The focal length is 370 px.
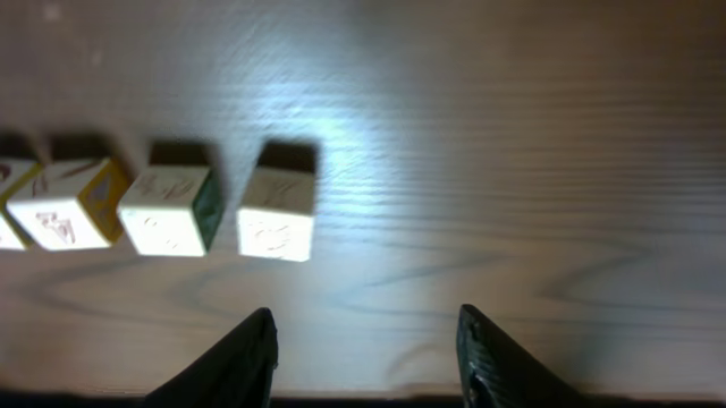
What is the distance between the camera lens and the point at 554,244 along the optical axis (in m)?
0.202

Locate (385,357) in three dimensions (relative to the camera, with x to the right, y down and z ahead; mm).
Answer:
(20, 120, 285)

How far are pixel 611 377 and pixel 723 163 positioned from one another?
0.720ft

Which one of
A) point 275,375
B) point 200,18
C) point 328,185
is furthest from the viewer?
point 275,375

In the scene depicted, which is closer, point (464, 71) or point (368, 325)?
point (464, 71)

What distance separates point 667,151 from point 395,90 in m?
0.127

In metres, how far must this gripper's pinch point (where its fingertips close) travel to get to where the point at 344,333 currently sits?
0.177

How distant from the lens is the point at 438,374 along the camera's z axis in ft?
0.992

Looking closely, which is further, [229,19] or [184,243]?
[184,243]

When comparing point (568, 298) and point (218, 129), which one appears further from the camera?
point (568, 298)

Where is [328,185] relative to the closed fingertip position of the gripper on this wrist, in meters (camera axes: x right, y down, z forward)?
(-0.015, -0.043, 0.082)

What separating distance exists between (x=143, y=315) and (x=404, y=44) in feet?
0.792

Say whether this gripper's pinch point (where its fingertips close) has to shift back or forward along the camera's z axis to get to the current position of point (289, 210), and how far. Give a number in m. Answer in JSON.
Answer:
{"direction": "forward", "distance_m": 0.056}

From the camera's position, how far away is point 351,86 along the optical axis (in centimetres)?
14.5

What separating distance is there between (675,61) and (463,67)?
0.080m

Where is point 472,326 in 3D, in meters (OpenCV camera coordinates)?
(0.025, 0.028, 0.082)

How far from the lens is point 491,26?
0.130 meters

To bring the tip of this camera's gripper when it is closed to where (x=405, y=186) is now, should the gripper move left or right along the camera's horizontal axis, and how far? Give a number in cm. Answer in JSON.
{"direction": "right", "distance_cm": 2.2}

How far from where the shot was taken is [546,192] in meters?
0.179

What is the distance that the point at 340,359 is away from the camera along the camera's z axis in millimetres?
286

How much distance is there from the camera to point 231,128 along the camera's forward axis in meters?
0.157

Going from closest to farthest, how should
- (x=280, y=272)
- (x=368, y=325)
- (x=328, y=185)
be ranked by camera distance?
(x=328, y=185), (x=280, y=272), (x=368, y=325)

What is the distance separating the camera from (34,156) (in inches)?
6.58

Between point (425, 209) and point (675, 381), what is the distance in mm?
302

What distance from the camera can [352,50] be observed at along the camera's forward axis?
136 millimetres

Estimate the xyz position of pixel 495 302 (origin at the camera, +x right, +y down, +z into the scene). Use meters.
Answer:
(0.087, 0.064, 0.237)

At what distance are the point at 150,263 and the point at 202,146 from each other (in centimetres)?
9.5
